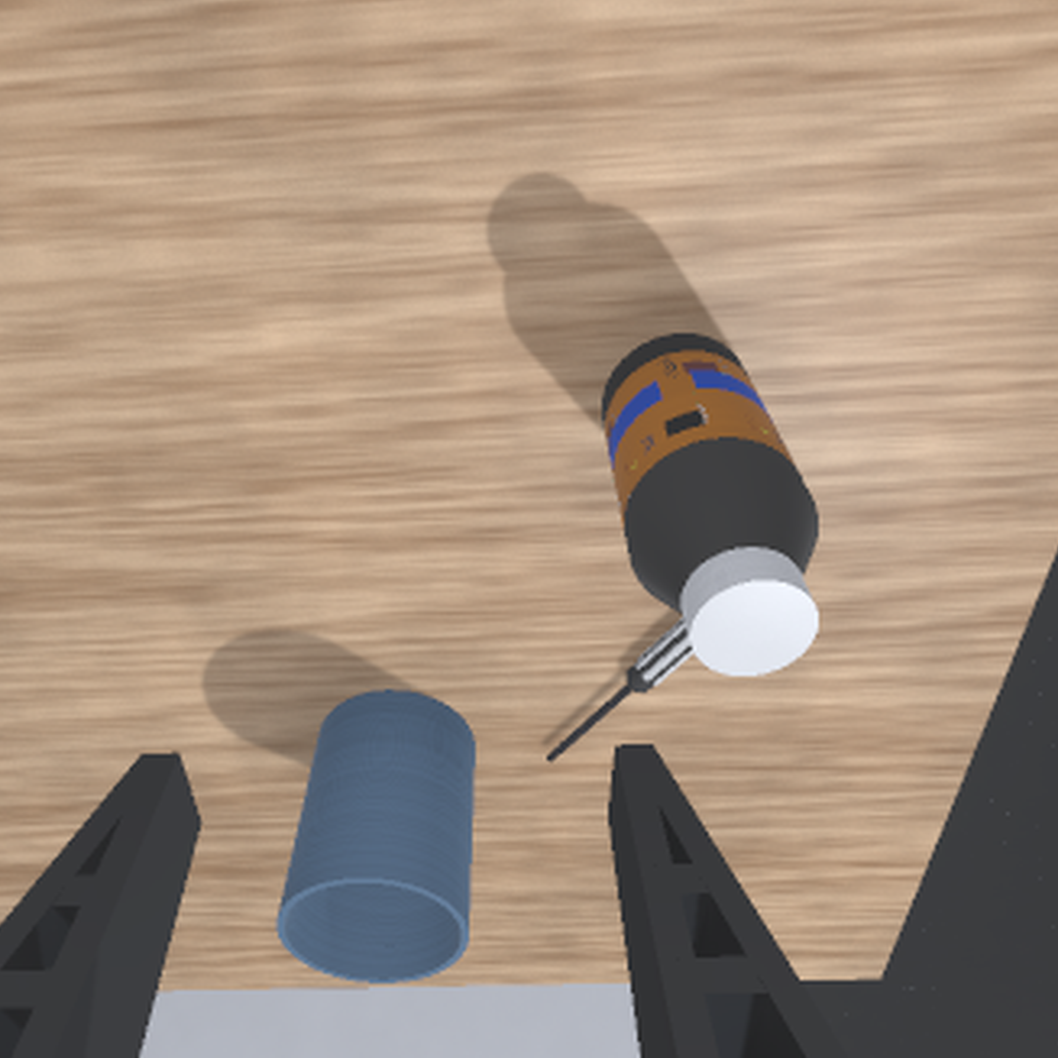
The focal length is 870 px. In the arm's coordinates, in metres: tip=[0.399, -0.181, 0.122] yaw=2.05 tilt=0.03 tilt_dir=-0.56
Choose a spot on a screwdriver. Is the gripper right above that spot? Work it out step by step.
Screwdriver: at (639, 677)
Where the gripper would land: (465, 239)
Gap right in the image: about 0.069 m
Gap up in the image: about -0.176 m
Image right, in the arm's axes = (cos(yaw), sin(yaw)) = (cos(2.05), sin(2.05)) = (-0.461, 0.887)
Image up, in the arm's axes = (-sin(yaw), cos(yaw)) = (-0.887, -0.461)
Move = gap right * image right + gap up * image up = 0.069 * (-0.461, 0.887) + (-0.176) * (-0.887, -0.461) = (0.124, 0.142) m
New position = tip + move = (0.399, -0.181) + (0.124, 0.142) = (0.523, -0.039) m
Distance to move = sqrt(0.124^2 + 0.142^2) = 0.189 m
Lined up (within 0.02 m)? 0.189 >= 0.02, so no
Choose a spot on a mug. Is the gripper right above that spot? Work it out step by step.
Mug: at (383, 829)
Where the gripper would land: (465, 239)
Gap right in the image: about -0.033 m
Gap up in the image: about -0.194 m
Image right, in the arm's axes = (cos(yaw), sin(yaw)) = (cos(2.05), sin(2.05)) = (-0.461, 0.887)
Image up, in the arm's axes = (-sin(yaw), cos(yaw)) = (-0.887, -0.461)
Move = gap right * image right + gap up * image up = -0.033 * (-0.461, 0.887) + (-0.194) * (-0.887, -0.461) = (0.187, 0.060) m
New position = tip + move = (0.399, -0.181) + (0.187, 0.060) = (0.586, -0.121) m
Distance to move = sqrt(0.187^2 + 0.060^2) = 0.196 m
Lined up (within 0.02 m)? 0.196 >= 0.02, so no
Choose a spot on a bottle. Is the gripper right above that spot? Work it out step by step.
Bottle: at (713, 503)
Where the gripper would land: (465, 239)
Gap right in the image: about 0.064 m
Gap up in the image: about -0.037 m
Image right, in the arm's axes = (cos(yaw), sin(yaw)) = (cos(2.05), sin(2.05)) = (-0.461, 0.887)
Image up, in the arm's axes = (-sin(yaw), cos(yaw)) = (-0.887, -0.461)
Move = gap right * image right + gap up * image up = 0.064 * (-0.461, 0.887) + (-0.037) * (-0.887, -0.461) = (0.003, 0.074) m
New position = tip + move = (0.399, -0.181) + (0.003, 0.074) = (0.402, -0.107) m
Distance to move = sqrt(0.003^2 + 0.074^2) = 0.074 m
Lined up (within 0.02 m)? 0.074 >= 0.02, so no
